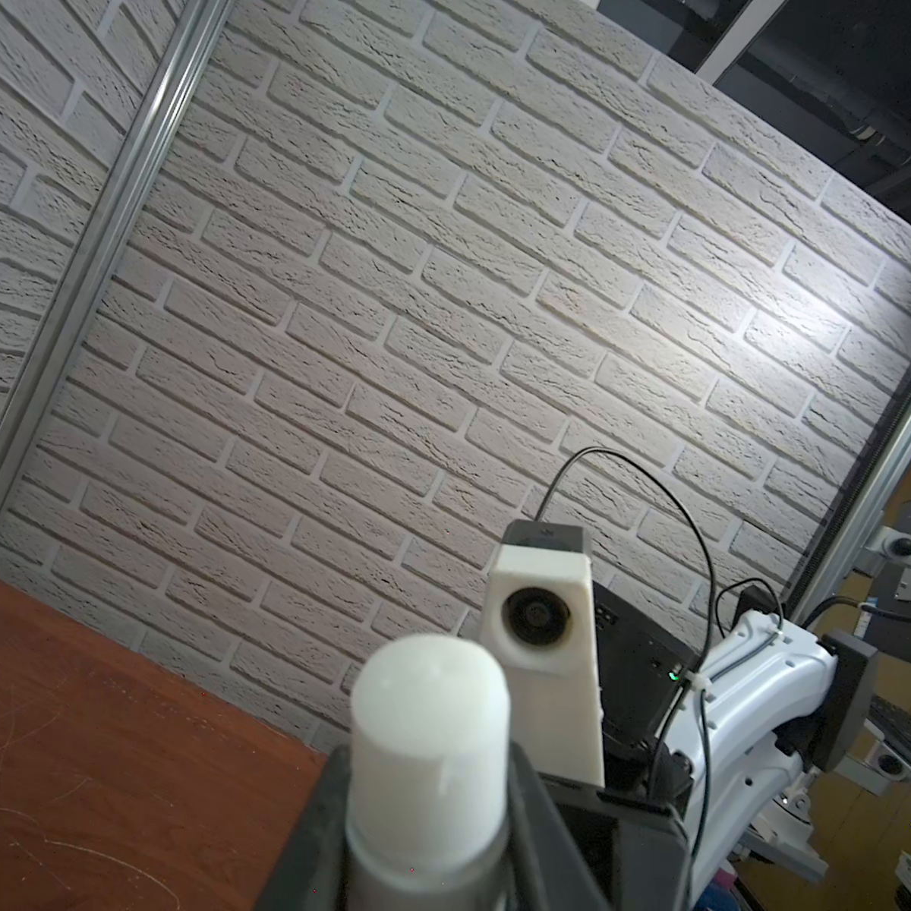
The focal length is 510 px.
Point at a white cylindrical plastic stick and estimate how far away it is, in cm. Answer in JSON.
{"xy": [428, 700], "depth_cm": 7.1}
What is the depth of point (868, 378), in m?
0.695
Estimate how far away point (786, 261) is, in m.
0.668
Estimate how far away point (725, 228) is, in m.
0.659
